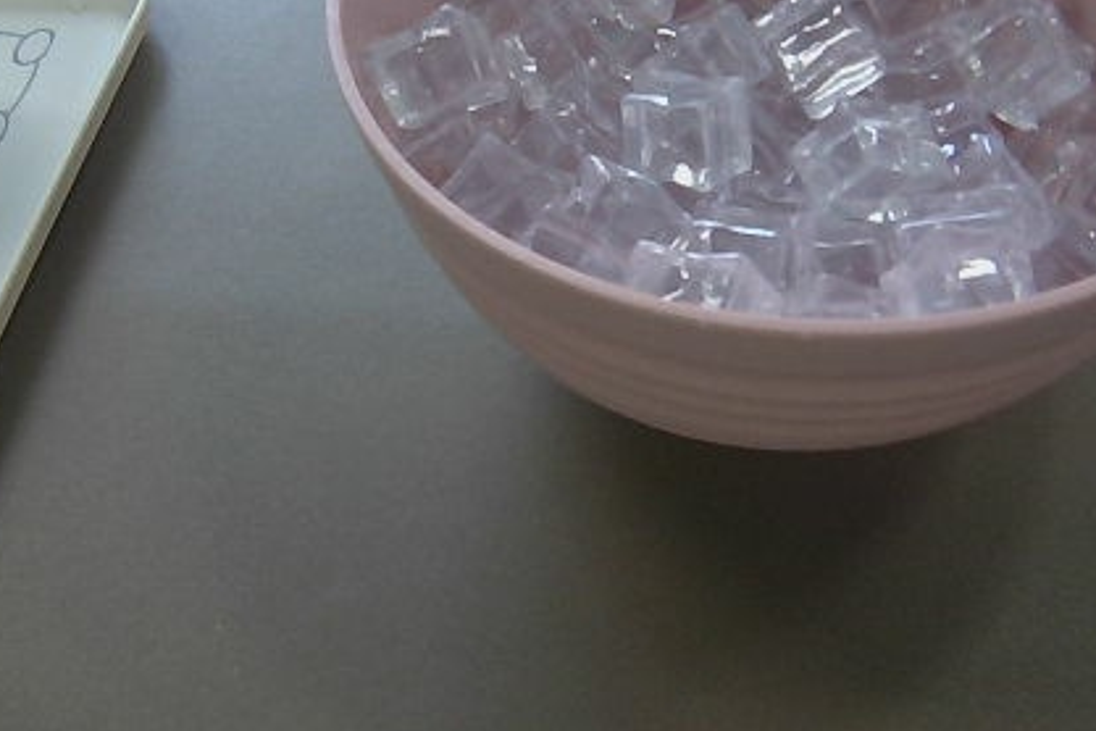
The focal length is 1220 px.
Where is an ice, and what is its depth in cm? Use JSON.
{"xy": [684, 122], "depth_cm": 28.9}
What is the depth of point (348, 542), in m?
0.300
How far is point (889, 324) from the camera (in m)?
0.198
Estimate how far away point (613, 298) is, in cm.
20.5
